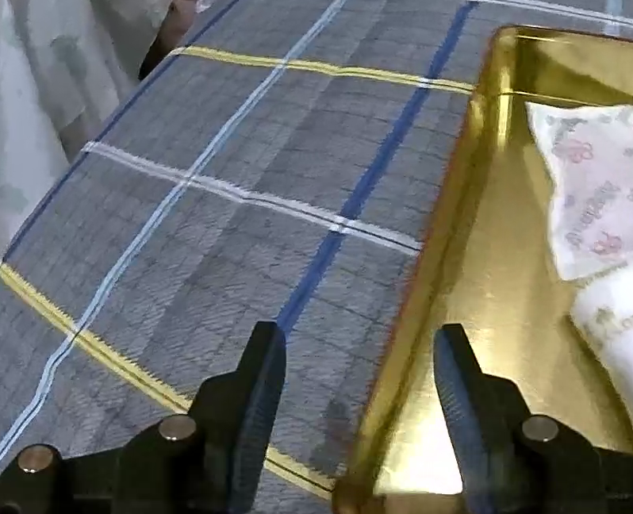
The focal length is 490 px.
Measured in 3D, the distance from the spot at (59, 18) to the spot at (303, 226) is 61.5 centimeters.
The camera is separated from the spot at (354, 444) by 13.1 centimeters.
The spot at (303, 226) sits 23.6 centimeters from the camera.
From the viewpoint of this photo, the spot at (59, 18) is 58.9 centimeters away.
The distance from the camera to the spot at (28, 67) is 56.7 centimeters.
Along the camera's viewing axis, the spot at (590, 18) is 26.6 centimeters out.
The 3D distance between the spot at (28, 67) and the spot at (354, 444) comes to 68.4 centimeters.
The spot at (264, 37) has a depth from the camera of 34.1 centimeters.
